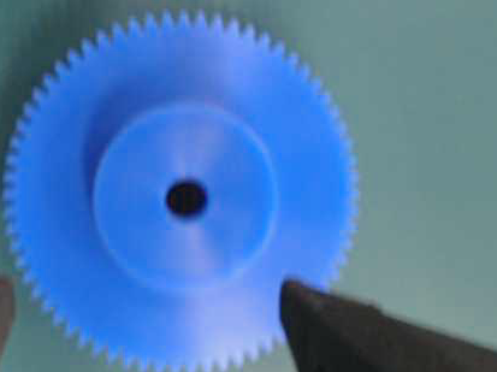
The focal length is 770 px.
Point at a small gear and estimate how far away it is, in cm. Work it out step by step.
Location: (183, 196)
Opposite edges: (57, 323), (297, 59)
Size in pixels = sqrt((297 - 57)^2 + (323 - 59)^2) = 357 px
Physical size: about 9.2 cm
Depth = focal length * physical size / size in pixels = 770 * 9.2 / 357 = 19.8 cm
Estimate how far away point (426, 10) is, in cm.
22.5
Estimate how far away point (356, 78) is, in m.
0.226
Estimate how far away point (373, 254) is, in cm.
22.3
